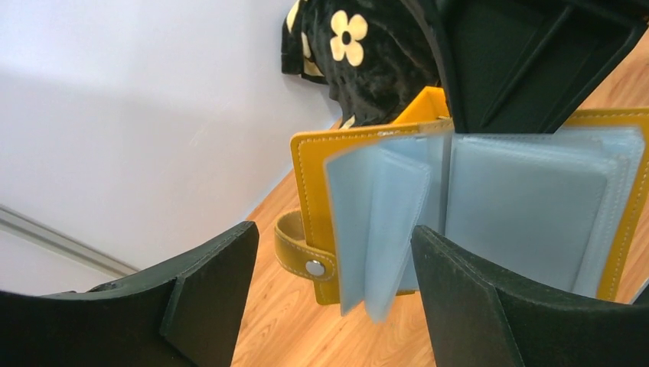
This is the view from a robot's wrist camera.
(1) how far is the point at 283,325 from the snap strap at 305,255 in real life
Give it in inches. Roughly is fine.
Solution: about 19 inches
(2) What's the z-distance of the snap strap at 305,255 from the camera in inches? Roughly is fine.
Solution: about 6 inches
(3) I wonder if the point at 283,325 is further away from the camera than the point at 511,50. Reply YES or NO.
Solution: YES
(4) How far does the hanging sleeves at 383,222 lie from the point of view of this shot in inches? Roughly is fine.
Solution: about 6 inches
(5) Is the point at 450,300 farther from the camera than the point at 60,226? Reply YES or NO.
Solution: NO
